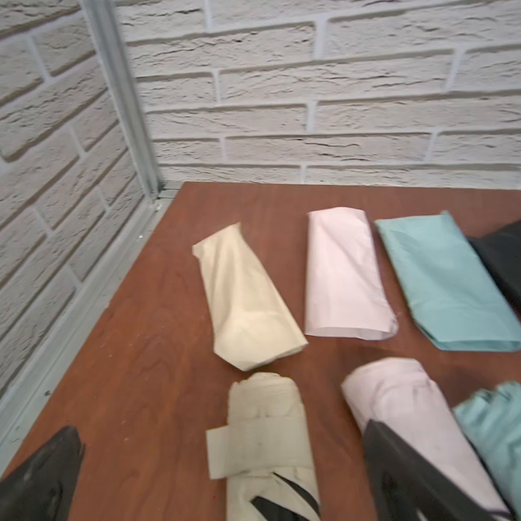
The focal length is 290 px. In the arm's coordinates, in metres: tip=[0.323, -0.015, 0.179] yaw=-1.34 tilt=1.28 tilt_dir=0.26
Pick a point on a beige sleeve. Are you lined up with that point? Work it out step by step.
Beige sleeve: pixel (243, 298)
Going straight down, the gripper lands at: (245, 512)
Gap right in the picture: about 0.007 m
Gap up in the picture: about 0.169 m
Picture right, in the arm's axes = (cos(yaw), sin(yaw)) = (cos(-1.34), sin(-1.34)) = (0.229, -0.973)
Picture up, in the arm's axes = (-sin(yaw), cos(yaw)) = (0.973, 0.229)
Move = gap right * picture right + gap up * picture up = 0.007 * (0.229, -0.973) + 0.169 * (0.973, 0.229) = (0.166, 0.032) m
New position = tip + move = (0.323, -0.015) + (0.166, 0.032) = (0.489, 0.017) m
Length of the move = sqrt(0.166^2 + 0.032^2) = 0.169 m
Lined up (within 0.02 m)? 0.169 >= 0.02, so no
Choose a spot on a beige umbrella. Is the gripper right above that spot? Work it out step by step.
Beige umbrella: pixel (267, 442)
Going straight down, the gripper lands at: (245, 512)
Gap right in the picture: about 0.017 m
Gap up in the picture: about 0.035 m
Picture right, in the arm's axes = (cos(yaw), sin(yaw)) = (cos(-1.34), sin(-1.34)) = (0.229, -0.973)
Picture up, in the arm's axes = (-sin(yaw), cos(yaw)) = (0.973, 0.229)
Move = gap right * picture right + gap up * picture up = 0.017 * (0.229, -0.973) + 0.035 * (0.973, 0.229) = (0.038, -0.009) m
New position = tip + move = (0.323, -0.015) + (0.038, -0.009) = (0.361, -0.024) m
Length of the move = sqrt(0.038^2 + (-0.009)^2) = 0.039 m
Lined up (within 0.02 m)? 0.039 >= 0.02, so no
